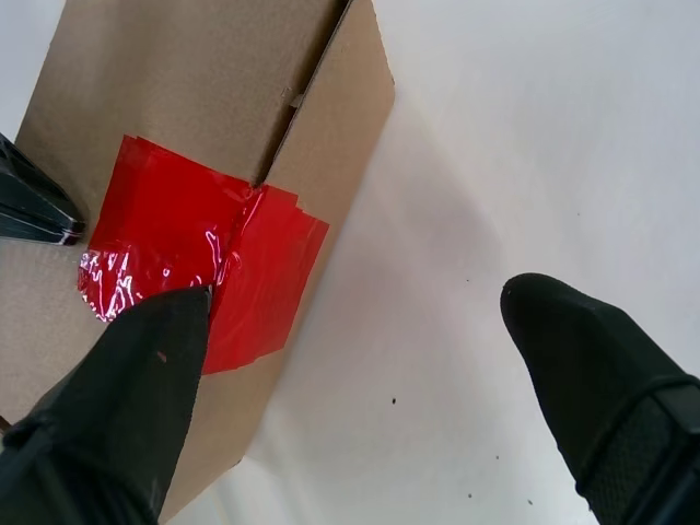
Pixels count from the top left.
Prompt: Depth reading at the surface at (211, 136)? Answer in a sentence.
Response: The distance from the camera to the surface at (211, 136) is 10.5 centimetres.

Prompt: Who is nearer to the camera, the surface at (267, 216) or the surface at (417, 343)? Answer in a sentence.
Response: Weighing the surface at (267, 216) against the surface at (417, 343) for camera distance, the nearer is the surface at (267, 216).

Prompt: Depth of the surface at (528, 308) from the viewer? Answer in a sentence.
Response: Seen from the camera, the surface at (528, 308) lies at a depth of 9.0 centimetres.

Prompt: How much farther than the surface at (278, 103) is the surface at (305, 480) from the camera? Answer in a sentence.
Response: Taking the surface at (278, 103) as the reference, the surface at (305, 480) is farther away by 7.1 centimetres.

